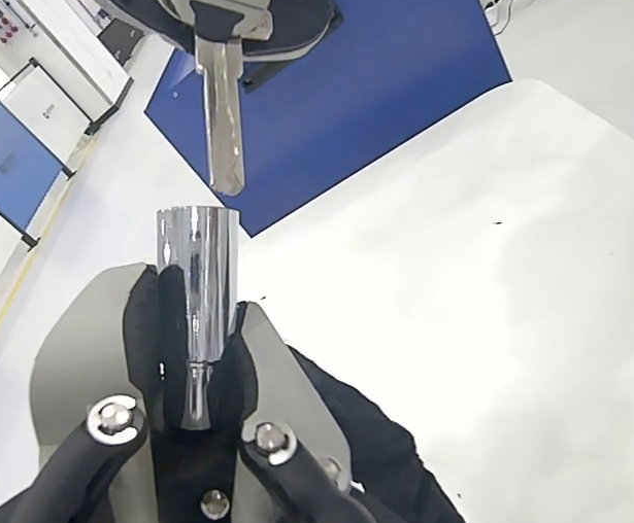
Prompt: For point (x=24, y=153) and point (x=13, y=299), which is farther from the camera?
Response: point (x=24, y=153)

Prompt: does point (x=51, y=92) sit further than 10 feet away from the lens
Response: yep

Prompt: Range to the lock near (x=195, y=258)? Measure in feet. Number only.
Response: 0.4

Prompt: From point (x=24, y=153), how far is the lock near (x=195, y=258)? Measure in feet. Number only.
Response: 17.6

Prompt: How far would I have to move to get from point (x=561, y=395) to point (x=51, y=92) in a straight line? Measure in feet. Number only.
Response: 21.0

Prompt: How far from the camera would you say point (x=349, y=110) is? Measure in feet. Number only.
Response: 2.3

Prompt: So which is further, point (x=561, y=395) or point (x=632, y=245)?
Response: point (x=632, y=245)

